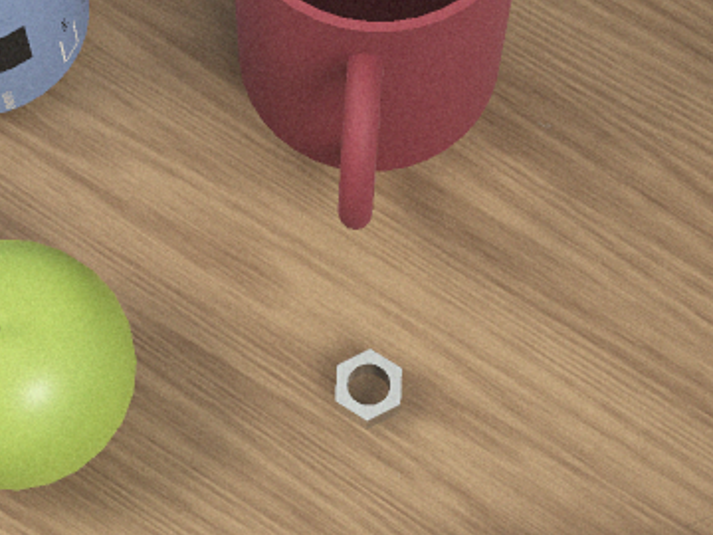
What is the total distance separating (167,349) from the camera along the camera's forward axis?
68.9 centimetres

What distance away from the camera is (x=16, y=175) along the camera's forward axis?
707 millimetres

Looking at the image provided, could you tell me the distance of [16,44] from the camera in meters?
0.671

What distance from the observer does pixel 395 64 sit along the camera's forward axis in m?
0.635
